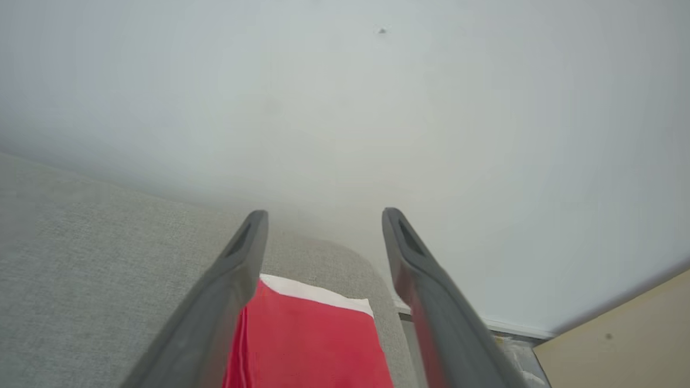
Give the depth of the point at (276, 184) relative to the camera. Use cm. 41.7cm
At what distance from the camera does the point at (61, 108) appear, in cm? 33.2cm
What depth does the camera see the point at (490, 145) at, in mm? 395mm
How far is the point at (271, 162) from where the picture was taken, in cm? 39.4cm
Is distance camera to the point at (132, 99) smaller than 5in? No
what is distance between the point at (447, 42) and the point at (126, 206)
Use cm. 36.0cm
